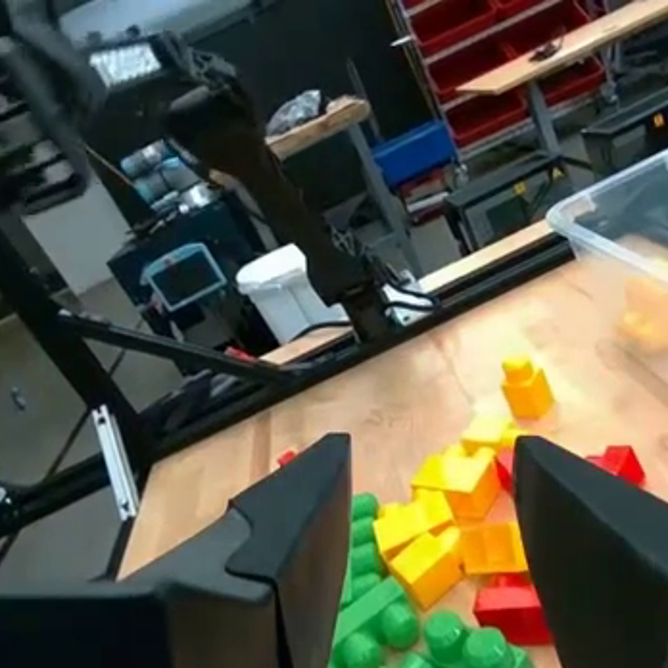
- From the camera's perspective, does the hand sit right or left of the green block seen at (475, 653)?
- left
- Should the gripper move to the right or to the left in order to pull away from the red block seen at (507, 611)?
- left
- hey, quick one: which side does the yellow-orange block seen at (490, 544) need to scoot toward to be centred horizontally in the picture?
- left
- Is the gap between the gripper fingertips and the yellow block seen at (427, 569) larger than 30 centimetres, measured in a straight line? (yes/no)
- yes
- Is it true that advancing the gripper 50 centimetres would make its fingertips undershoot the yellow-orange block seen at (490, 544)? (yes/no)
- no
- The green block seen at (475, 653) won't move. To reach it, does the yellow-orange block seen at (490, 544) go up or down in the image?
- down
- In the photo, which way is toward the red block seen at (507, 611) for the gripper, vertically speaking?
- down
